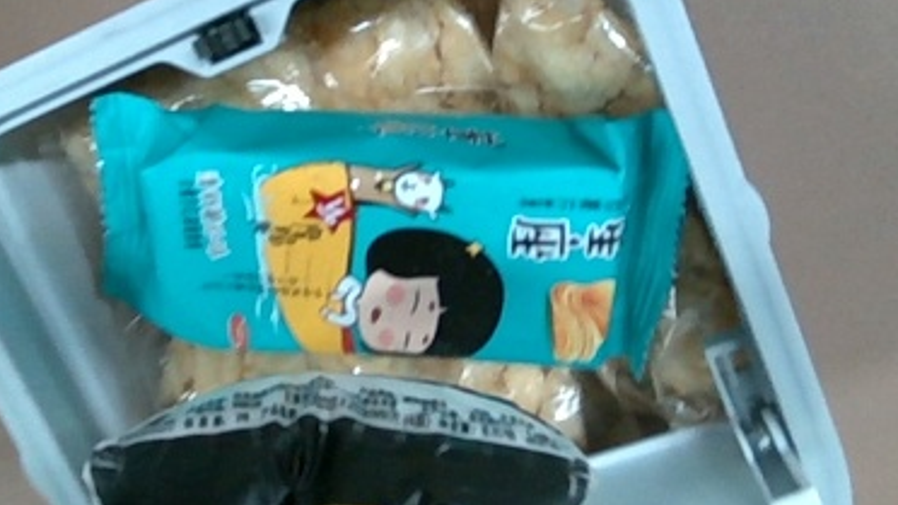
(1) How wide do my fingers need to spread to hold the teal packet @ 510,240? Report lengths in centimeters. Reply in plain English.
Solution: For the teal packet @ 510,240, the width is 4.8 cm.
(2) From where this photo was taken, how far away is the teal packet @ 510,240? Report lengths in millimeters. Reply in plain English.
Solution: The camera sees the teal packet @ 510,240 at a depth of 176 mm.
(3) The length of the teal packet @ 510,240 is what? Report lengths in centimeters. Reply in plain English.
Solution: The span of the teal packet @ 510,240 along its longest direction is 11.2 cm.
